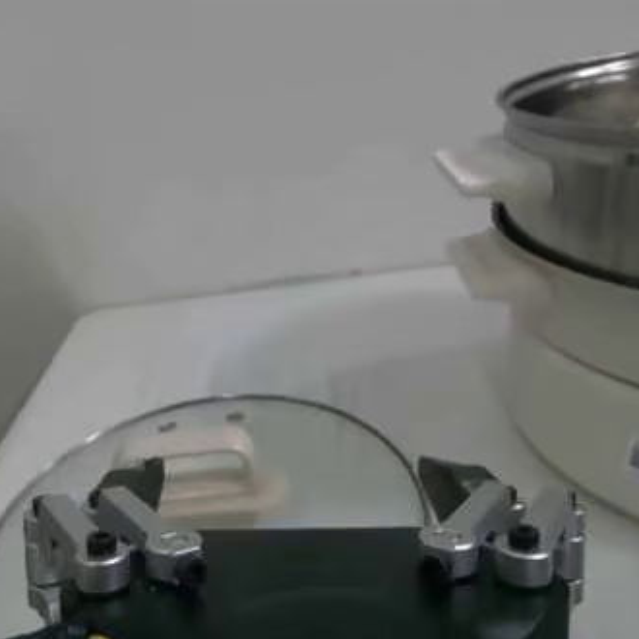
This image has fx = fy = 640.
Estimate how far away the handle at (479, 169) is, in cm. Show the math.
Actual size ≈ 5.8 cm
Endpoints: (442, 169), (548, 169)
Apparent size = 548 − 442 = 106 px
Distance = focal length × actual size ÷ apparent size = 640 × 5.8 ÷ 106 = 35.0 cm
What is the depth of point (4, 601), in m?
0.373
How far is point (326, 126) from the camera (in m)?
0.646
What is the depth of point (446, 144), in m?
0.652
